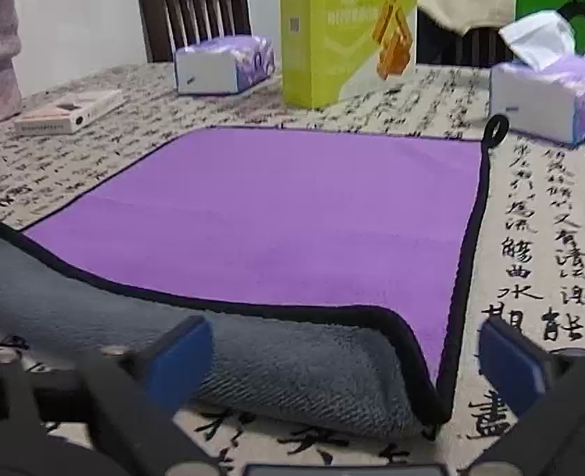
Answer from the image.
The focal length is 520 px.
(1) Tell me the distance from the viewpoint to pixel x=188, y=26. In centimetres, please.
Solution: 120.7 cm from the camera.
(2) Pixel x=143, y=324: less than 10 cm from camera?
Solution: nope
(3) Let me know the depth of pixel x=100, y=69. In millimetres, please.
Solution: That's 1025 mm.
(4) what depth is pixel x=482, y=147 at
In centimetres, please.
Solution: Depth: 41.9 cm.
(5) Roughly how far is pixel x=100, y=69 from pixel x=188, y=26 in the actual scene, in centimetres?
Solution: I'd say 29.2 cm.
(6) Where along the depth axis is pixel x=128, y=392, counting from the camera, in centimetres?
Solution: It's 7.9 cm away.
